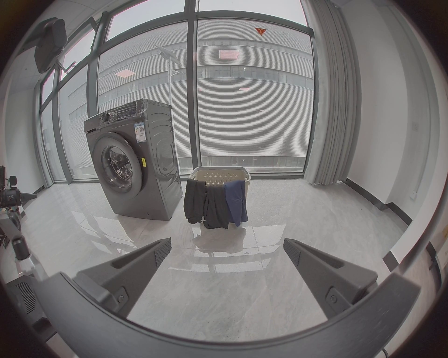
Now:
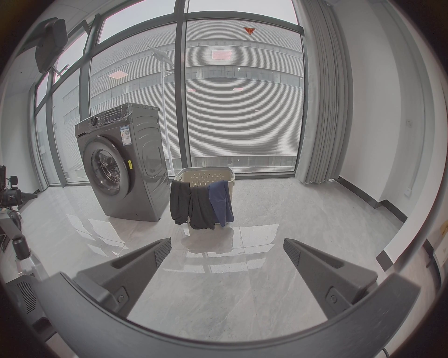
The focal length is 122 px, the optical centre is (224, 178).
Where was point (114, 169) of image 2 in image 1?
[124, 167]
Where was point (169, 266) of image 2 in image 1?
[183, 265]
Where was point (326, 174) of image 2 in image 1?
[334, 175]
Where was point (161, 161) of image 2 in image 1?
[173, 160]
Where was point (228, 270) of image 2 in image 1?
[243, 269]
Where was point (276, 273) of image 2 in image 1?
[290, 272]
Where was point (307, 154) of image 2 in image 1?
[316, 155]
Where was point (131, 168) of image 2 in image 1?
[144, 165]
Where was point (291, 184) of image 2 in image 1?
[300, 185]
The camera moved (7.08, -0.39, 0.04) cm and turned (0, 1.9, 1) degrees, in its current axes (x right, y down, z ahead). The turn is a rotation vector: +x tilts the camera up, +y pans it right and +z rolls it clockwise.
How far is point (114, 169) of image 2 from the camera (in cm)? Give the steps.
Same point in image 1: (124, 167)
Lens distortion: too large to triangulate
Depth by eye ≈ 65.6 cm
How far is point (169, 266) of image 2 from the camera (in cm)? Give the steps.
Same point in image 1: (183, 265)
Lens distortion: too large to triangulate
Depth by eye ≈ 54.5 cm
